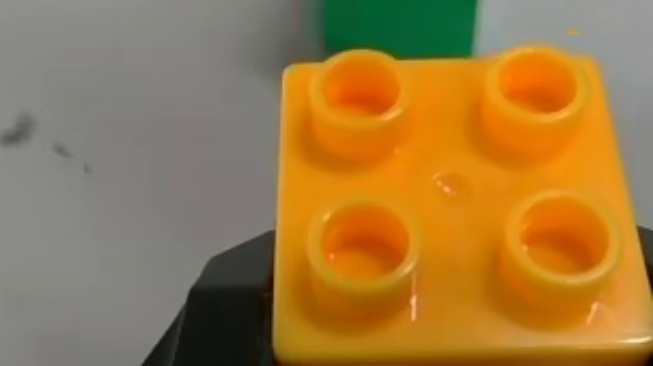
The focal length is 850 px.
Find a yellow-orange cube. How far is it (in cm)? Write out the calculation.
Pixel: (468, 319)
Edges: (277, 265), (642, 260)
Size in pixels = √((642 − 277)² + (265 − 260)²) = 365 px
Actual size ≈ 3.3 cm
Distance from the camera = focal length × actual size / size in pixels = 850 × 3.3 / 365 = 7.7 cm
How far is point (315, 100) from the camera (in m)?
0.080
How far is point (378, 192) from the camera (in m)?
0.080
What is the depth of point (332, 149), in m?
0.081
